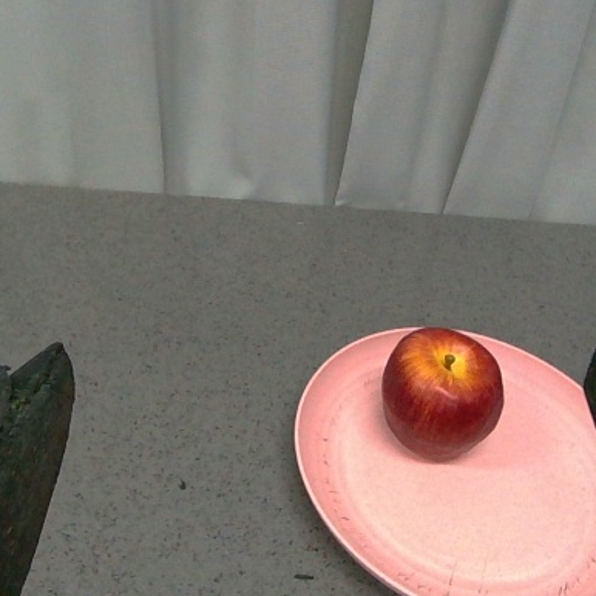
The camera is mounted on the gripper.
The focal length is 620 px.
As the frame is displayed, does the plate located at (468, 522) sit down or up from the apple?
=> down
which direction does the plate located at (468, 522) have to move sideways to be centered in the pic?
=> left
Would the apple be too wide for fingers opened to 3 cm? True or false?
=> true
